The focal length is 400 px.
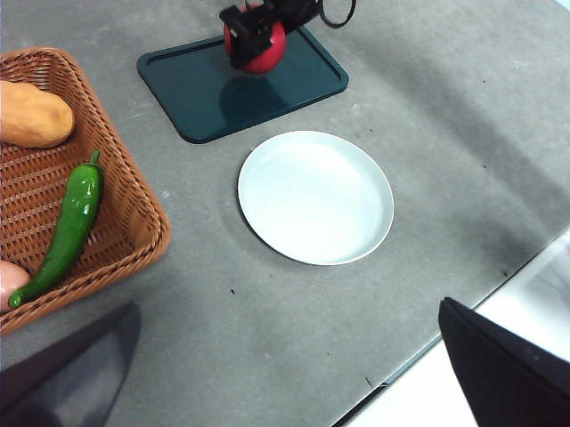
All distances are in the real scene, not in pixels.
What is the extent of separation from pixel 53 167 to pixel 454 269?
18.14 inches

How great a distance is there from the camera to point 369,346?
0.410 metres

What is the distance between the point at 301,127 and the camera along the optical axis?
0.544 metres

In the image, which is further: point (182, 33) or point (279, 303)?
point (182, 33)

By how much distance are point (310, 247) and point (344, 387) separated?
5.74 inches

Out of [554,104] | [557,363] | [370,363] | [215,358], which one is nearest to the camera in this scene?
[557,363]

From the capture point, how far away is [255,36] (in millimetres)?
466

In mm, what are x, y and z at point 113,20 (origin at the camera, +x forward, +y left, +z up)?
(582, 255, 278)

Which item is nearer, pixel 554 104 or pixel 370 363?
pixel 370 363

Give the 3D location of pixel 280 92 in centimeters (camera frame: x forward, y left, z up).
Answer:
(56.3, 1.6, 17.0)

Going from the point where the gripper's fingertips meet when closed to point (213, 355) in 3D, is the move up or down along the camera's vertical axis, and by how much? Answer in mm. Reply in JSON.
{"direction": "down", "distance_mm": 103}

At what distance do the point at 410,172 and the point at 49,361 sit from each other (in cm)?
50.7

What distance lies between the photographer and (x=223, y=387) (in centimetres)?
36.7

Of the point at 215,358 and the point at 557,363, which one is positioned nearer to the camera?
the point at 557,363

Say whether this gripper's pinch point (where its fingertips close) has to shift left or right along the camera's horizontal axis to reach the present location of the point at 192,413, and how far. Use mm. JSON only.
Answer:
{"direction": "left", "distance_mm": 87}

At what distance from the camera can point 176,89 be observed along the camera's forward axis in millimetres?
532

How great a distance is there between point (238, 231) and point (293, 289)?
0.089 m

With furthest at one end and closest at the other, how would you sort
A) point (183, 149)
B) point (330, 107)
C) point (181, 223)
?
point (330, 107), point (183, 149), point (181, 223)

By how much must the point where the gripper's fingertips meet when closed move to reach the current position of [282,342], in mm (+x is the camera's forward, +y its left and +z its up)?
(273, 10, -97)

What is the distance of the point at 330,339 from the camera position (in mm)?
406

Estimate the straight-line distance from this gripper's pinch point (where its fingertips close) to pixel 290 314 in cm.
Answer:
29.8

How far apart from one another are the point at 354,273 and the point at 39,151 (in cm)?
36.7

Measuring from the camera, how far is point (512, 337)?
9.5 cm

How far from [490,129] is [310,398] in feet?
1.555

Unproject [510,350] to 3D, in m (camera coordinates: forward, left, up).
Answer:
(0.089, -0.048, -0.030)

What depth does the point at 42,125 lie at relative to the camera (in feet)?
1.323

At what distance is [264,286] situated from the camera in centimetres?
42.2
